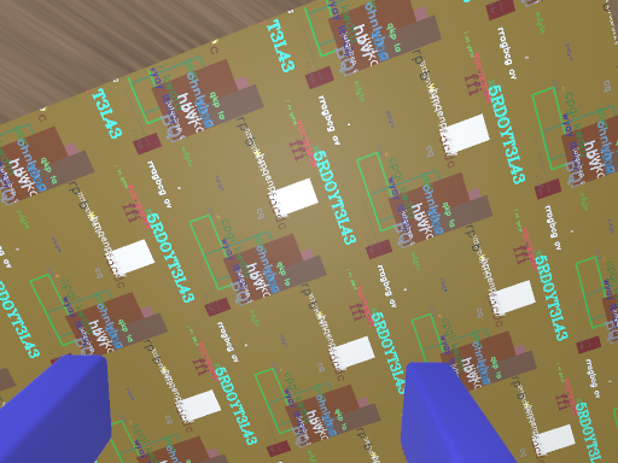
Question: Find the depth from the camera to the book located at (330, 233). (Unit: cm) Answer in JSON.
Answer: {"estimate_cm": 12}

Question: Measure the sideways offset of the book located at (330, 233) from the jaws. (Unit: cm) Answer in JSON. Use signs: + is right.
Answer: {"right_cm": 2}

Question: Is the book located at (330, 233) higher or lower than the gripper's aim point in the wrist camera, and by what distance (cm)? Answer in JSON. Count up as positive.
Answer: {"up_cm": 4}

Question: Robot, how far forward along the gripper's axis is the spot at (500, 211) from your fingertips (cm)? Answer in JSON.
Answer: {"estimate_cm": 2}

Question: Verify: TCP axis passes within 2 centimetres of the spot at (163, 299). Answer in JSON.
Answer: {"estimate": false}

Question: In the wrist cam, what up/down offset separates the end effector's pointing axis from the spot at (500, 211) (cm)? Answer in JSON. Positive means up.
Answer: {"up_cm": 5}

